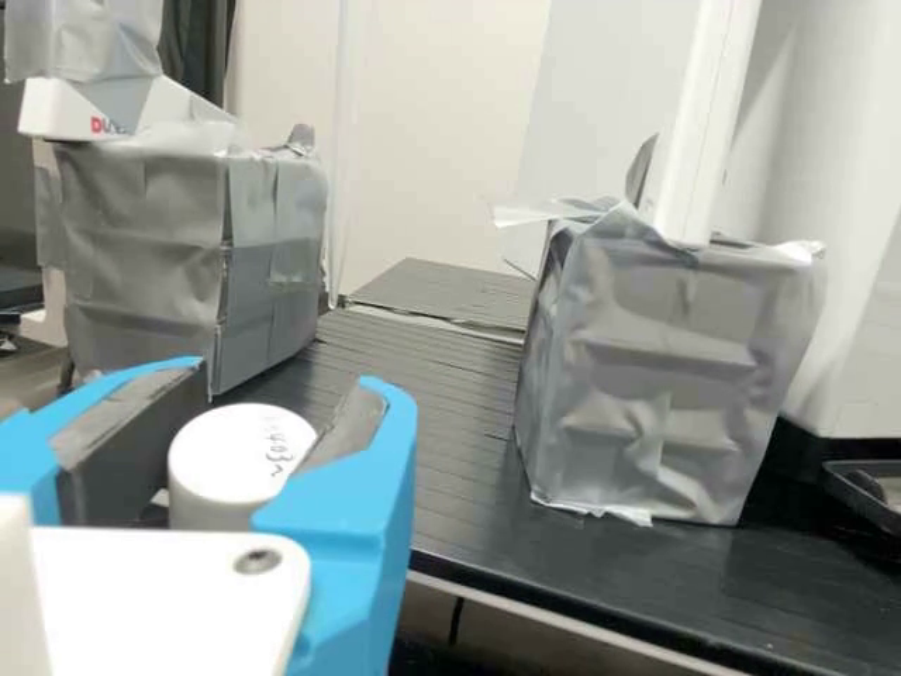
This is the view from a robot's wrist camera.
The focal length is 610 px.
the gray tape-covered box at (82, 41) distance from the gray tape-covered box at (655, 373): 27.2 cm
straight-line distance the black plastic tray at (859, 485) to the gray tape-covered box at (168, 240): 30.5 cm
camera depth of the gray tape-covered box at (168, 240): 27.5 cm
